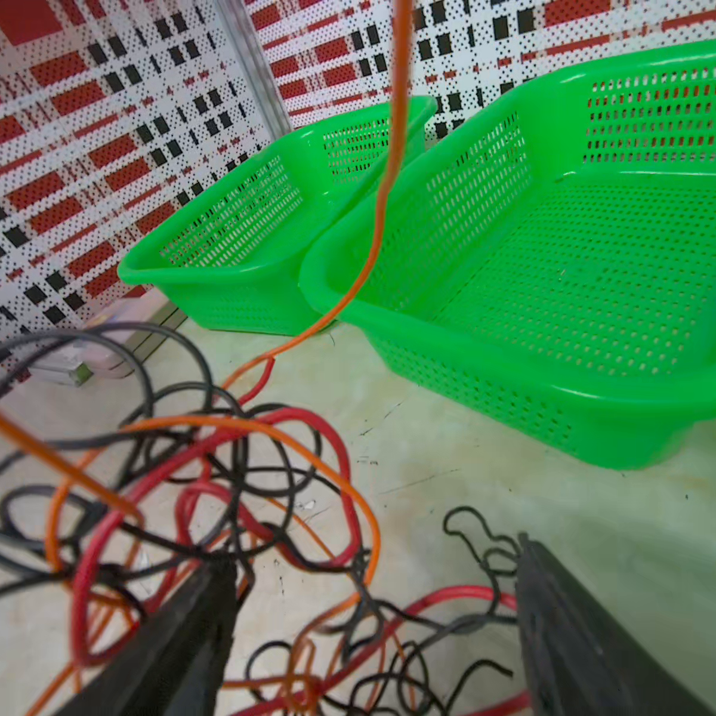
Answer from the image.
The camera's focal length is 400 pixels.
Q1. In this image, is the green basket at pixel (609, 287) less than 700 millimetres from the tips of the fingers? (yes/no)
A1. Yes.

